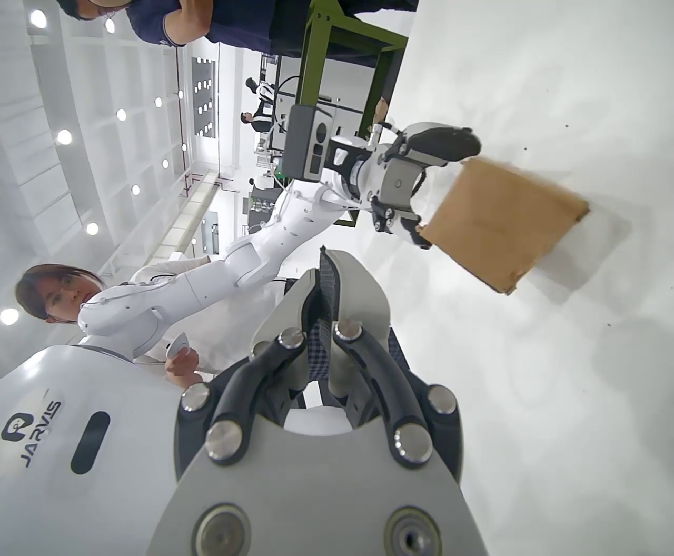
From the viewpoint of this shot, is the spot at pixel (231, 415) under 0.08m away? yes
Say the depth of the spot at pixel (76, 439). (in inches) It's about 10in away.
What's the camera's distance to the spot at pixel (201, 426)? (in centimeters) The depth is 6cm.
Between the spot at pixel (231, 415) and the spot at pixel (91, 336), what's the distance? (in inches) roughly 21in
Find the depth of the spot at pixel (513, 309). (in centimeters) 25cm or so.
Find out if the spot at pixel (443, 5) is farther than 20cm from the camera yes
